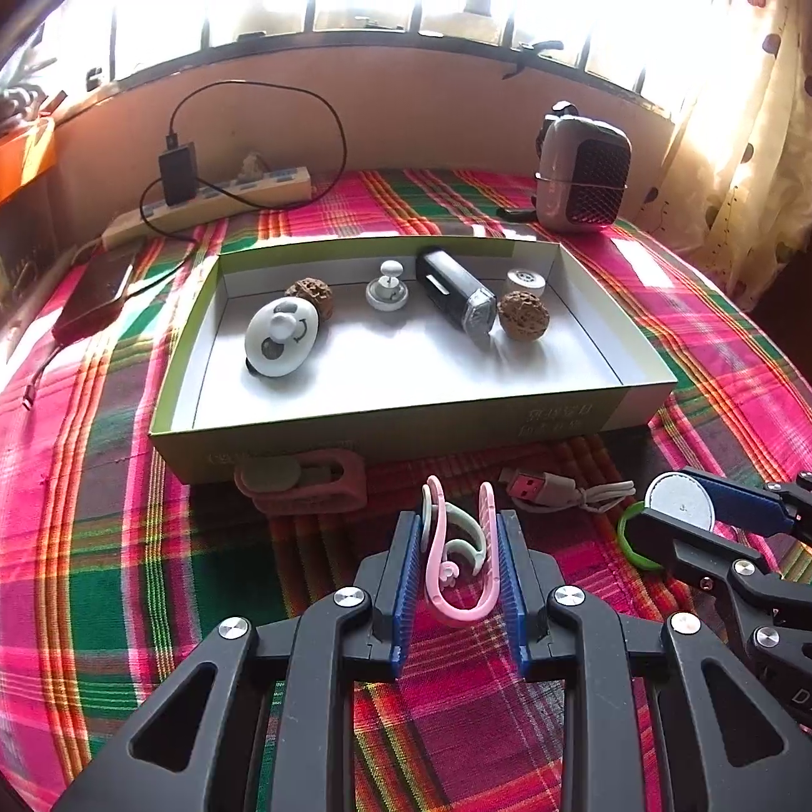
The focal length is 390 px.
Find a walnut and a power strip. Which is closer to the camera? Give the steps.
Walnut: at (523, 316), depth: about 20.9 cm
Power strip: at (280, 187), depth: about 32.2 cm
Depths: 20.9 < 32.2
Closer: walnut
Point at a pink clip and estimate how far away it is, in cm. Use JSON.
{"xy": [436, 573], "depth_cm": 10.3}
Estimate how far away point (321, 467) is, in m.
0.136
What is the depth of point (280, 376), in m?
0.182
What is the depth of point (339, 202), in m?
0.349
